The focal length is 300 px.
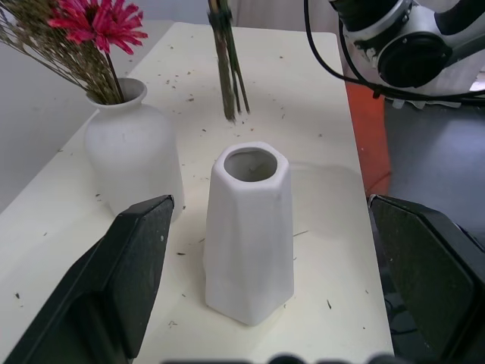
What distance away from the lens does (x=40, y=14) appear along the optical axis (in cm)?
17.0

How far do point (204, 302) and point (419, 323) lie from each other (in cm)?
19.8

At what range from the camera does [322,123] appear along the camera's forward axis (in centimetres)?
43.4

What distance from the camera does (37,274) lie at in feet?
0.865

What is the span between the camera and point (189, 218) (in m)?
0.308

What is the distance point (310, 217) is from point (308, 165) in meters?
0.082

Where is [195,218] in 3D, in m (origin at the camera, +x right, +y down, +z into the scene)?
(-0.048, 0.035, 0.308)

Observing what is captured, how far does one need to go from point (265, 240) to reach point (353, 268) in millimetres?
142

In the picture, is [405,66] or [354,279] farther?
[405,66]

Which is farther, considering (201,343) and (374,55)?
(374,55)

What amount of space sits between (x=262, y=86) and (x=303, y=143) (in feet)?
0.527

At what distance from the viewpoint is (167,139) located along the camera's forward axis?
0.252m

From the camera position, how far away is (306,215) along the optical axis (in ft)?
1.037

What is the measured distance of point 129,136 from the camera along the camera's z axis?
0.744 ft

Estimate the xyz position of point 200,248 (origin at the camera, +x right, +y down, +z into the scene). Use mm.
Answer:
(-40, 61, 284)

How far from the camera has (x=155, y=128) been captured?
9.44 inches

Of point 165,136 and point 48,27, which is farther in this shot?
point 165,136
